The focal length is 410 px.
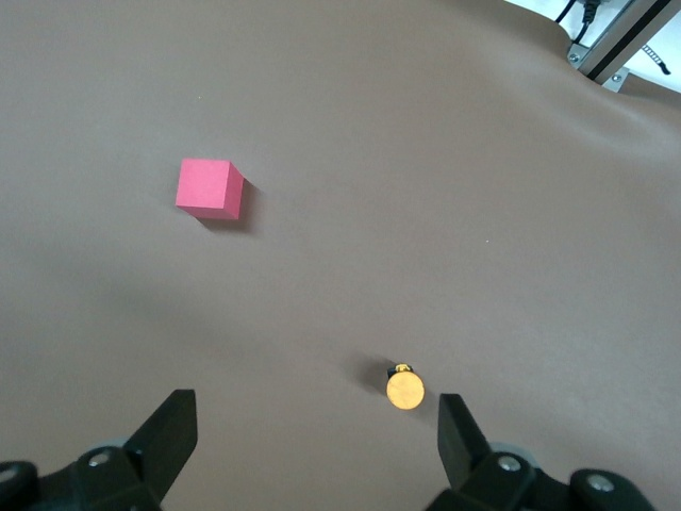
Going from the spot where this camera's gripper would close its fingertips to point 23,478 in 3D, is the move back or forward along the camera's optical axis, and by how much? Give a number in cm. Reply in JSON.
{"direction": "back", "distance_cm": 6.5}

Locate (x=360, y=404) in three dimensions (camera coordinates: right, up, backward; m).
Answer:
(0.020, -0.174, -0.498)

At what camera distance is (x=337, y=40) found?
56.6 cm

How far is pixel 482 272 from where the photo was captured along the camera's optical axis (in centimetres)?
51.3

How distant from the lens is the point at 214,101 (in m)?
0.564

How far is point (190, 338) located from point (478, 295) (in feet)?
1.193

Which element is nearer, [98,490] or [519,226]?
[98,490]

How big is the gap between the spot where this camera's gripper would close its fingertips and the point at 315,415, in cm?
35.8

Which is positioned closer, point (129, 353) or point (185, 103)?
point (129, 353)

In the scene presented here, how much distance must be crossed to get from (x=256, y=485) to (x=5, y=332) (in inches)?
15.09

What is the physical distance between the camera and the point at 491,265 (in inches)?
20.20

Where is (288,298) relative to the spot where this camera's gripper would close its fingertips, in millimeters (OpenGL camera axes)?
(-59, 14, -356)

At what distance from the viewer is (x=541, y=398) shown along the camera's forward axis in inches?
19.20

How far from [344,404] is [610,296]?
1.149 ft

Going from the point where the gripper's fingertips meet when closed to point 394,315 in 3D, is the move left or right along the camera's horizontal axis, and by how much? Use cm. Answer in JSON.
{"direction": "right", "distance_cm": 7.3}

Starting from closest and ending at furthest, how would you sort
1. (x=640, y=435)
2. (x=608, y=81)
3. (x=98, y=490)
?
1. (x=98, y=490)
2. (x=640, y=435)
3. (x=608, y=81)

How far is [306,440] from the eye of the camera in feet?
1.625

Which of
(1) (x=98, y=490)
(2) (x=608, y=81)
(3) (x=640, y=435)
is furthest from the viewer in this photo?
(2) (x=608, y=81)

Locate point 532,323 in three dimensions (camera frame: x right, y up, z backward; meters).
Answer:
(0.230, -0.077, -0.501)

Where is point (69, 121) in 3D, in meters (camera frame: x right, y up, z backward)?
(-0.383, 0.193, -0.571)

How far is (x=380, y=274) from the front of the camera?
51.9cm

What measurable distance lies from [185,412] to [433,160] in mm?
466

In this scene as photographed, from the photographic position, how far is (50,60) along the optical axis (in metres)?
0.585

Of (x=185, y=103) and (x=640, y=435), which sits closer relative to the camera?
(x=640, y=435)

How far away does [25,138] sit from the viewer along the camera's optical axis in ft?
1.873

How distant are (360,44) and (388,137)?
142 millimetres

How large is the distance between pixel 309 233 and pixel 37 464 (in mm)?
443
